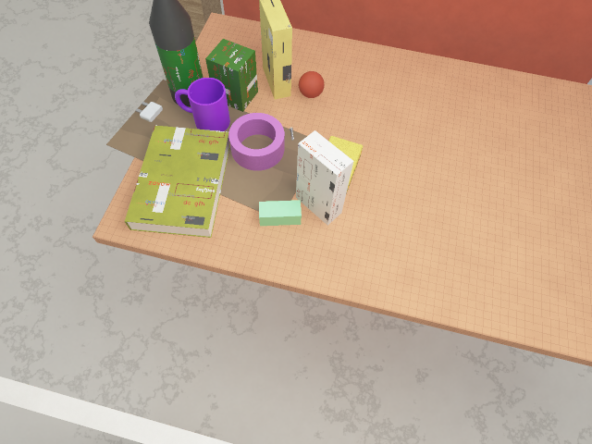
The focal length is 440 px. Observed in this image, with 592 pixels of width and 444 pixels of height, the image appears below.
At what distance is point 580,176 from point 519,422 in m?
0.91

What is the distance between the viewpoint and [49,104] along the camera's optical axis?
199.5cm

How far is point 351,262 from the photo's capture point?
797 mm

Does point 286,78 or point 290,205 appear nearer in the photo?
point 290,205

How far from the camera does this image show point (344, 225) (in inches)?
32.80

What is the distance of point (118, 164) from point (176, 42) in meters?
1.16

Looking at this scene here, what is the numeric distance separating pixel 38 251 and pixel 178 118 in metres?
1.06

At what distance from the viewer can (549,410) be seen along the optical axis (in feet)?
4.70

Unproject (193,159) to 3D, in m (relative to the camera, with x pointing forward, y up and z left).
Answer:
(0.853, 0.121, 0.198)

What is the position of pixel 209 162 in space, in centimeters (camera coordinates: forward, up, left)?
(85.0, 11.5, 16.7)

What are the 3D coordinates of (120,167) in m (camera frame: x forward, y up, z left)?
(1.840, 0.226, 0.733)

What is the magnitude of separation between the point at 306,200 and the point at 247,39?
489 millimetres

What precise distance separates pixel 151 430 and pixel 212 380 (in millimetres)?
1099

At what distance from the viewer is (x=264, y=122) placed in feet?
2.93

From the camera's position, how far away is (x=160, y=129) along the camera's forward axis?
0.89 metres

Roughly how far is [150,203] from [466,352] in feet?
3.97

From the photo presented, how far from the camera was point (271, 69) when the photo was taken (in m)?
0.93

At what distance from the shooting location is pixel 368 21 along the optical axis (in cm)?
114.4

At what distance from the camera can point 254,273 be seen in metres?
0.78

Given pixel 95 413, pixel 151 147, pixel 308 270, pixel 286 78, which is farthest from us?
pixel 286 78

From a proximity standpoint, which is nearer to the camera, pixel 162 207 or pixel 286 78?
pixel 162 207

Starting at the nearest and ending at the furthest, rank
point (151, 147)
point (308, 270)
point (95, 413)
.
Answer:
point (95, 413), point (308, 270), point (151, 147)

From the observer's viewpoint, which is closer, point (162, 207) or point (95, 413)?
point (95, 413)
